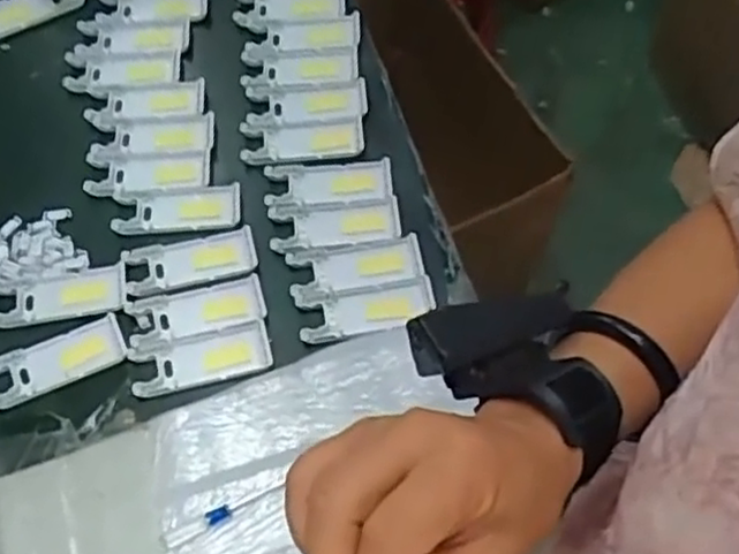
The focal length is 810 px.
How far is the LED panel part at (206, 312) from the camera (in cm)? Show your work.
Endpoints: (130, 336), (264, 299)
Actual size ≈ 10.9 cm
Size in the image = √((264 − 130)² + (336 − 299)²) = 139 px
Distance = focal length × actual size ÷ size in the image = 810 × 10.9 ÷ 139 = 63.5 cm
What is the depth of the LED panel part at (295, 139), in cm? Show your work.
Endpoints: (242, 150), (364, 137)
Actual size ≈ 10.6 cm
Size in the image = √((364 − 242)² + (150 − 137)²) = 123 px
Distance = focal length × actual size ÷ size in the image = 810 × 10.6 ÷ 123 = 69.8 cm
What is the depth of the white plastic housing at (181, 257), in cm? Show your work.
Endpoints: (126, 281), (257, 254)
Actual size ≈ 10.7 cm
Size in the image = √((257 − 126)² + (281 − 254)²) = 134 px
Distance = focal length × actual size ÷ size in the image = 810 × 10.7 ÷ 134 = 64.7 cm
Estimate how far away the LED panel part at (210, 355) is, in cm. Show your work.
Endpoints: (131, 388), (271, 353)
Actual size ≈ 11.0 cm
Size in the image = √((271 − 131)² + (388 − 353)²) = 144 px
Distance = focal length × actual size ÷ size in the image = 810 × 11.0 ÷ 144 = 61.9 cm
